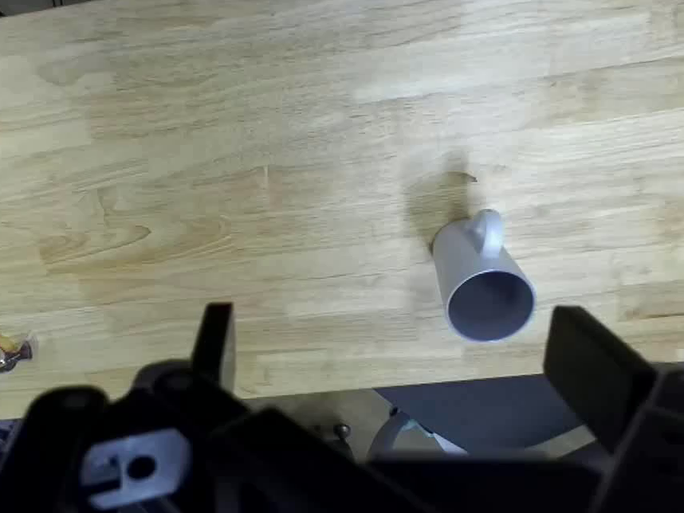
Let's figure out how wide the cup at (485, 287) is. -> Something like 74 mm.
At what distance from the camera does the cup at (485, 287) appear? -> Estimated at 643 mm.
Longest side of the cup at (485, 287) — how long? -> Best guess, 135 mm.
